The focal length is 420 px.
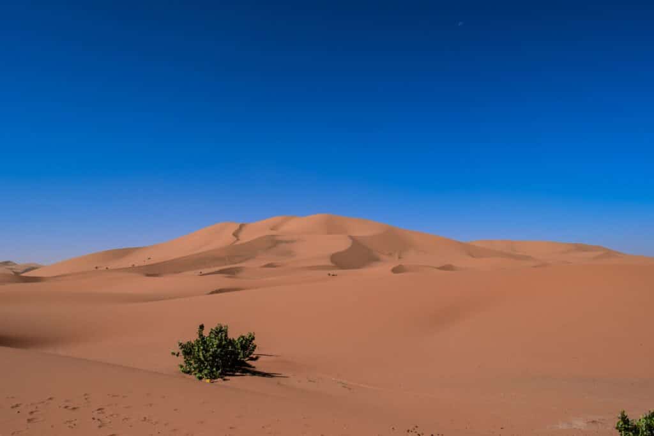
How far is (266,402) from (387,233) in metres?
56.2

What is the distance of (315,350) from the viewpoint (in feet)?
40.1

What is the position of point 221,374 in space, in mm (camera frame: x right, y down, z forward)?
(-2038, 3035, 8234)

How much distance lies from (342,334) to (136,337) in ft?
22.3

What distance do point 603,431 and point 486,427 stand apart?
163 cm

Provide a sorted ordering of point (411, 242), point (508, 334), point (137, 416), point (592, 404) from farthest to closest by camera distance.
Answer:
1. point (411, 242)
2. point (508, 334)
3. point (592, 404)
4. point (137, 416)

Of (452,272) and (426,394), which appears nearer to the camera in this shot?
(426,394)

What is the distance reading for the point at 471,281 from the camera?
649 inches

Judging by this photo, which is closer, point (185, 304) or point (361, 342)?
point (361, 342)

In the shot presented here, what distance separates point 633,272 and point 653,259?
1567 inches

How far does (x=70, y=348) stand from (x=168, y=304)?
5.45 metres

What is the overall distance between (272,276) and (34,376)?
28432mm

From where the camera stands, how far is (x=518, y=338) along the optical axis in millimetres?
11258

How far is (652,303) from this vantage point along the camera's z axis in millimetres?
11852

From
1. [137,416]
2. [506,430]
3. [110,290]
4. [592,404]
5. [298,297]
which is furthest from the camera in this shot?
[110,290]

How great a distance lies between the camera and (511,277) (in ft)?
51.3

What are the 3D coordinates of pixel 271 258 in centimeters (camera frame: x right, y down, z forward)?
(-633, 456, 4809)

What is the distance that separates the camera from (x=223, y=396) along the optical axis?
241 inches

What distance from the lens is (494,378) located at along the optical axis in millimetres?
9141

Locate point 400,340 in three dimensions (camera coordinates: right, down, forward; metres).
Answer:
(2.13, 3.57, 12.34)

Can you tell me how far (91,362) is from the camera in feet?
25.7

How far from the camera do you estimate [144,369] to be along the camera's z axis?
26.3ft

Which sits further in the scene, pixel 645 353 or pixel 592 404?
pixel 645 353
